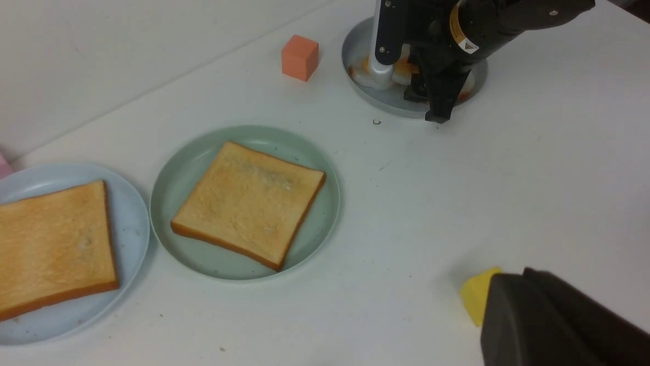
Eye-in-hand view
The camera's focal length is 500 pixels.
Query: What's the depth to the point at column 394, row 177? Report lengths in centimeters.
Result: 54.7 centimetres
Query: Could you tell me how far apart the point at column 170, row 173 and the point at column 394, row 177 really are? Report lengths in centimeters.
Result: 23.9 centimetres
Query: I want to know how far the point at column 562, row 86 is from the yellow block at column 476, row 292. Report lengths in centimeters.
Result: 35.0 centimetres
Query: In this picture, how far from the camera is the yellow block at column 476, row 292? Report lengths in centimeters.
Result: 43.7 centimetres
